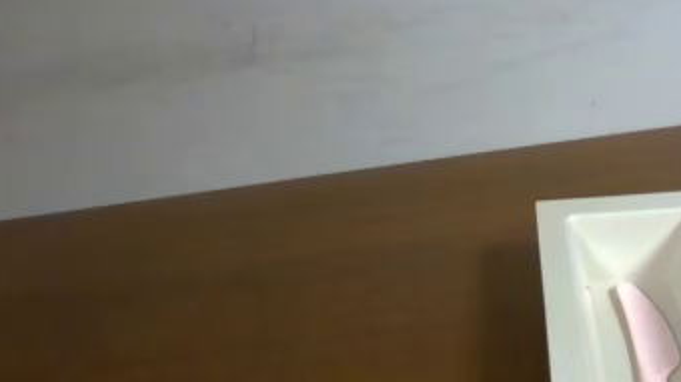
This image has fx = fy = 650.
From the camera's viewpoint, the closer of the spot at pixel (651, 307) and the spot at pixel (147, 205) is the spot at pixel (651, 307).
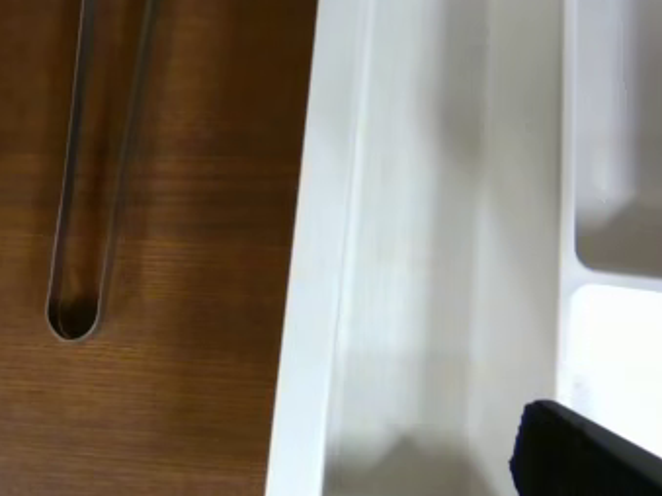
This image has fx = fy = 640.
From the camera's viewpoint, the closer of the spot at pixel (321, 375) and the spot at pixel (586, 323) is the spot at pixel (321, 375).
